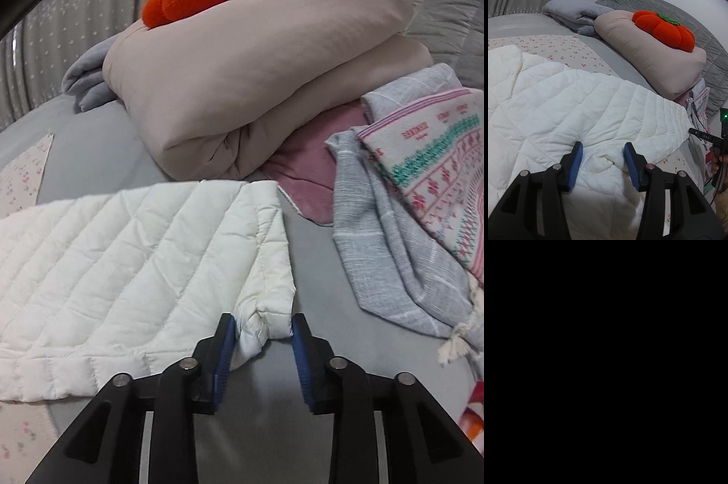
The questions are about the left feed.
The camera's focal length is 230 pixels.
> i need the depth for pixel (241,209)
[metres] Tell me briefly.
The camera sees pixel (241,209) at a depth of 0.168 metres.
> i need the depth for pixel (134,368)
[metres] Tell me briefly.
The camera sees pixel (134,368) at a depth of 0.097 metres.
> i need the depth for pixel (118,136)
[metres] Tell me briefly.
The camera sees pixel (118,136) at a depth of 0.272 metres.
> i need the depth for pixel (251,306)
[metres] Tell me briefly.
The camera sees pixel (251,306) at a depth of 0.123 metres.
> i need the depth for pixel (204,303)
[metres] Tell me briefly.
The camera sees pixel (204,303) at a depth of 0.127 metres.
